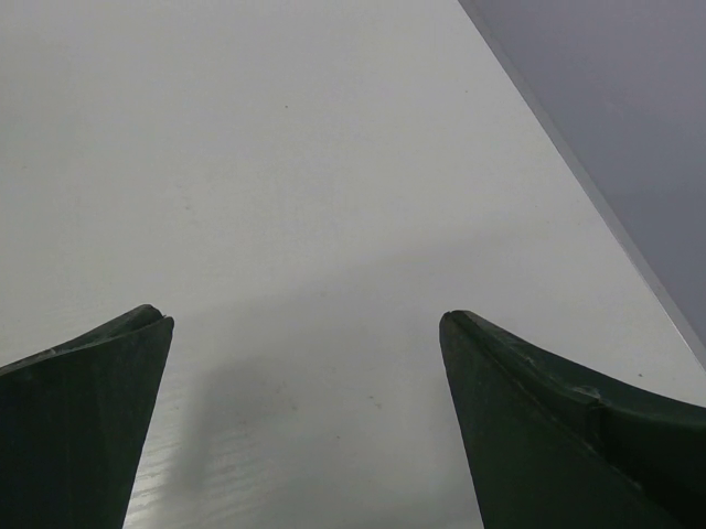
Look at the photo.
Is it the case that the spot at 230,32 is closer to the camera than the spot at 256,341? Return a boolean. False
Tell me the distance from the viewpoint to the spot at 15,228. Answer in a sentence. The spot at 15,228 has a depth from the camera of 8.2 inches.
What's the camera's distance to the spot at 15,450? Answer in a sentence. The camera sees the spot at 15,450 at a depth of 2.7 inches.
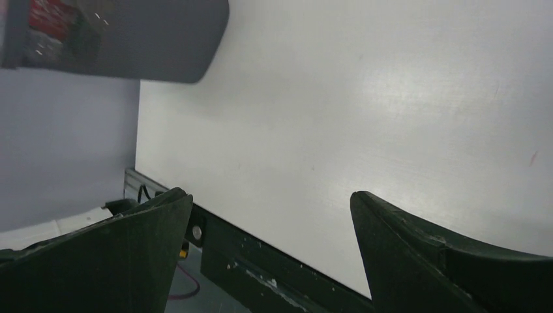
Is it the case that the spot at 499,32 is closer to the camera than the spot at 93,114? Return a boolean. True
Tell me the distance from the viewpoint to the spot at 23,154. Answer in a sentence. The spot at 23,154 has a depth from the camera of 25.3 inches.
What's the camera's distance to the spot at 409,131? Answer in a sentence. The camera sees the spot at 409,131 at a depth of 12.9 inches.
